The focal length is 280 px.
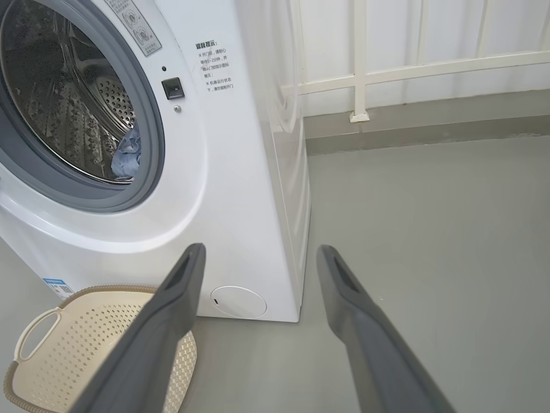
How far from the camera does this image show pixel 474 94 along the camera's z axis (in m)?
1.053

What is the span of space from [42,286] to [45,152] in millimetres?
494

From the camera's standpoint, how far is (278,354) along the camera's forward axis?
0.491m

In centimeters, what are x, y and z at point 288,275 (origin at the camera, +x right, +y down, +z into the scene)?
(2.0, 10.6, 43.6)

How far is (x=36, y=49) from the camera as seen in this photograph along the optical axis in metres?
0.486

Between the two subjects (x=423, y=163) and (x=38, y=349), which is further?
(x=423, y=163)

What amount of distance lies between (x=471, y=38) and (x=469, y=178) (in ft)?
1.563

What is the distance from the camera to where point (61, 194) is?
1.408 feet

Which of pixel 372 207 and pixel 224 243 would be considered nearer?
pixel 224 243

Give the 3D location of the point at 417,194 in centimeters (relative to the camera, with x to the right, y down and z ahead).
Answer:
(39.2, -3.2, 80.2)

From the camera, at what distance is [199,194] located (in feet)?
1.226

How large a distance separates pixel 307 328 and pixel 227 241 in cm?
24.5

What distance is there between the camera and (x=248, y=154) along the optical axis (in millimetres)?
320

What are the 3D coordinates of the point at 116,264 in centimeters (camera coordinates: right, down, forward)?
(-28.9, 10.5, 48.8)

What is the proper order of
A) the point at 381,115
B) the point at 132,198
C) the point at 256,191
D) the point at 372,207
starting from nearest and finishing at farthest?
the point at 256,191 → the point at 132,198 → the point at 372,207 → the point at 381,115

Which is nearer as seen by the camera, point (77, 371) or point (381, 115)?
point (77, 371)

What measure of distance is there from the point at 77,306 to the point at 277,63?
566 millimetres

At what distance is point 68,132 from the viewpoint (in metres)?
0.545

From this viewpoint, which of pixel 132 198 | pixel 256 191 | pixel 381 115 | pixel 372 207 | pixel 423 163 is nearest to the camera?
pixel 256 191

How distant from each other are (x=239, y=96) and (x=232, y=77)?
0.063 ft

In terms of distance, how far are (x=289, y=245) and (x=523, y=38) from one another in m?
1.073

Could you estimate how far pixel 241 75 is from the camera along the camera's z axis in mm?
271

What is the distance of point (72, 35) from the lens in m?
0.553
